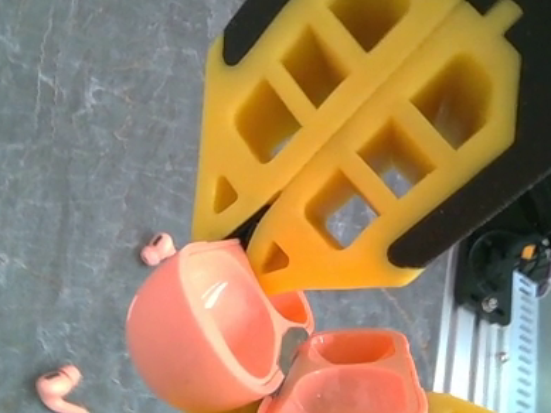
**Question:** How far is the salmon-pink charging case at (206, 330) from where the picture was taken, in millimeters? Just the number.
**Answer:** 64

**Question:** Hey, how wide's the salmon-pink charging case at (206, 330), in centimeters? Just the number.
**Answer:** 2.2

